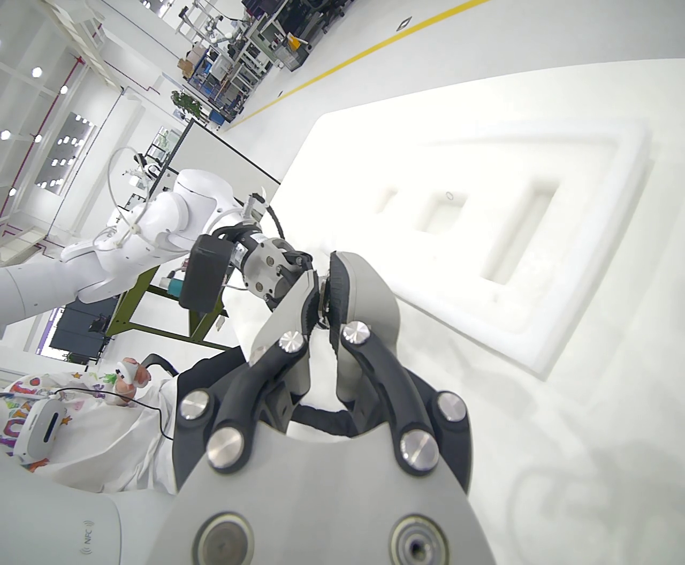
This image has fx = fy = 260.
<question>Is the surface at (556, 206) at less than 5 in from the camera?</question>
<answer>no</answer>
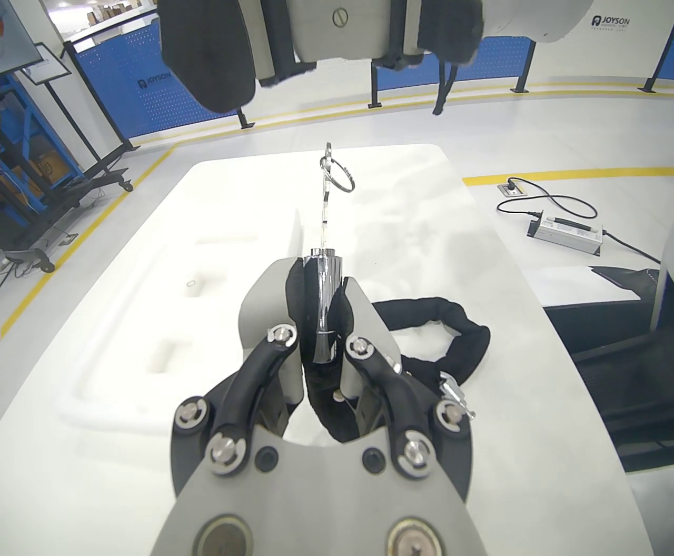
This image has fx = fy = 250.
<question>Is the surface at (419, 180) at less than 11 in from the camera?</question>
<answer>no</answer>
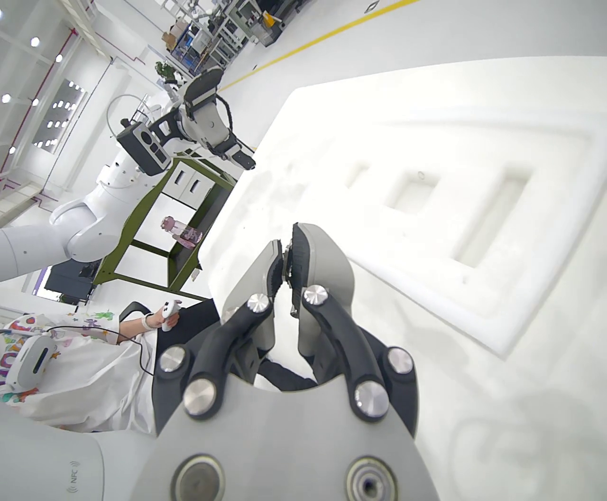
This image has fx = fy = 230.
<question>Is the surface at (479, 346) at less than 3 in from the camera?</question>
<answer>no</answer>
